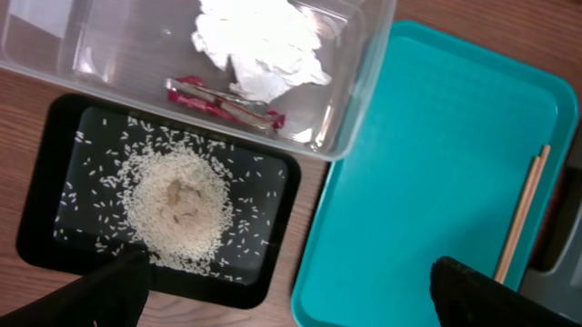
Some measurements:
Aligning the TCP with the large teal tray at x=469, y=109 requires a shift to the right.
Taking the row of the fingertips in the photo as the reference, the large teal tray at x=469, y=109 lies above it.
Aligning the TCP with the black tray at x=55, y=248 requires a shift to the left.
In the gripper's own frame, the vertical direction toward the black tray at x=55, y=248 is down.
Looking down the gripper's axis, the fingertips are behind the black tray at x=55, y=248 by 192 mm.
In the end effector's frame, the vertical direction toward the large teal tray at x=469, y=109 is down.
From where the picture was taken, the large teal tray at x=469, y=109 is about 389 mm away.
